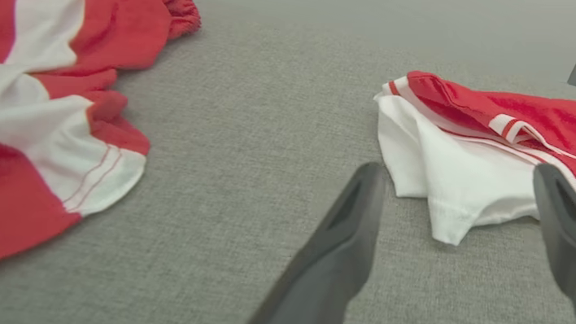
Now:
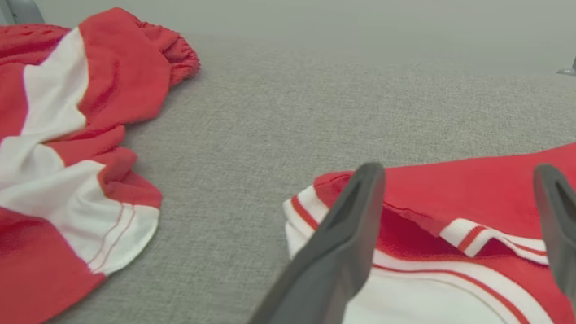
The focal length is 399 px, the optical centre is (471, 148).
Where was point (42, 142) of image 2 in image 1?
[28, 72]
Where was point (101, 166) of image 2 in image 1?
[90, 103]
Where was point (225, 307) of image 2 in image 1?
[209, 262]
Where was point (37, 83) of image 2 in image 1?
[28, 14]
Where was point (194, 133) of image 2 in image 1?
[189, 87]
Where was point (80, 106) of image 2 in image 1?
[71, 43]
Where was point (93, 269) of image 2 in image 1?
[68, 208]
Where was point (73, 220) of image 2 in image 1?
[53, 154]
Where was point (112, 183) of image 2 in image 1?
[100, 122]
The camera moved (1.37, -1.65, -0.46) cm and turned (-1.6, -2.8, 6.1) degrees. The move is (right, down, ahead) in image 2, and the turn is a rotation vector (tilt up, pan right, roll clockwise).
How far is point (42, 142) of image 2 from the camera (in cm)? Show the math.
Match in image 1: (28, 72)
Lens distortion: too large to triangulate
Estimated depth ≈ 20.1 cm
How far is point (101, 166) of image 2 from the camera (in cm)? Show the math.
Match in image 1: (90, 103)
Lens distortion: too large to triangulate
Estimated depth ≈ 18.9 cm
